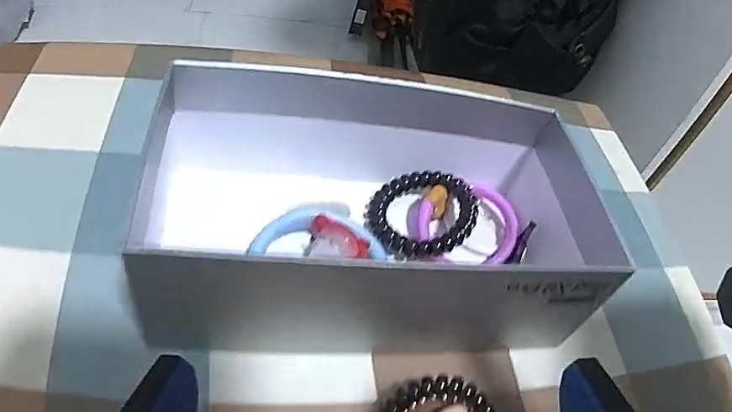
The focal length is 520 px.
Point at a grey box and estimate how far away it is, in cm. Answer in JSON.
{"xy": [243, 146], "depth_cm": 23.0}
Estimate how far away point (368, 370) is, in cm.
19.8
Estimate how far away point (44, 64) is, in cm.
25.6
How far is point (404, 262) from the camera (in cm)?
15.5
